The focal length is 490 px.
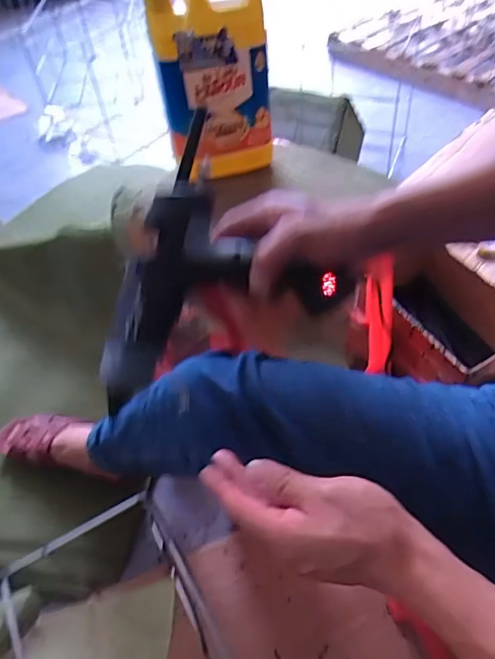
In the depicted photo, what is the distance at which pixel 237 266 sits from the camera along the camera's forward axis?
1.381 ft

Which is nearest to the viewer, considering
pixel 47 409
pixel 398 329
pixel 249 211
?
pixel 249 211

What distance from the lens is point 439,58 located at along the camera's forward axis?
1.88 meters

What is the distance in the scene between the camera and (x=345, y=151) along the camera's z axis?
122.2cm

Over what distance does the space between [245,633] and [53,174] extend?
5.060 feet

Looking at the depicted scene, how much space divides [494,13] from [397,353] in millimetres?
2182

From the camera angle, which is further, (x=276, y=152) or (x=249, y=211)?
(x=276, y=152)

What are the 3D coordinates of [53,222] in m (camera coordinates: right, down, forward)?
(-0.453, -0.254, 1.184)

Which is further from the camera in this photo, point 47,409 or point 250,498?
point 47,409

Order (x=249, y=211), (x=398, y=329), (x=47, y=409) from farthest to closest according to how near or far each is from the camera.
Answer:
(x=47, y=409)
(x=398, y=329)
(x=249, y=211)

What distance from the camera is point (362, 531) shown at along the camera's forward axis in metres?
0.30

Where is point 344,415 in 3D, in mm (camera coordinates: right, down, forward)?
(95, 83, 470)

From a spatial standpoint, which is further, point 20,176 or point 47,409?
point 20,176

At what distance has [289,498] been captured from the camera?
331 millimetres

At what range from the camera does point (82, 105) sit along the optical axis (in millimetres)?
2115

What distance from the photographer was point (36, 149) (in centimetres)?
177.8

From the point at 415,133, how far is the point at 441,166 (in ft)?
1.22

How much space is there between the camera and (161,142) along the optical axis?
1662 millimetres

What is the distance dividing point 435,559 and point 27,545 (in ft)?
2.43

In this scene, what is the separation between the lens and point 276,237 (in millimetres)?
390

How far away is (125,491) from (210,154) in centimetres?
59.6

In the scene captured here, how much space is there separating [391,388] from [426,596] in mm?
228

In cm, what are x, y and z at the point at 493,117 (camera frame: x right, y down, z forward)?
(81.6, -70.5, 153.9)
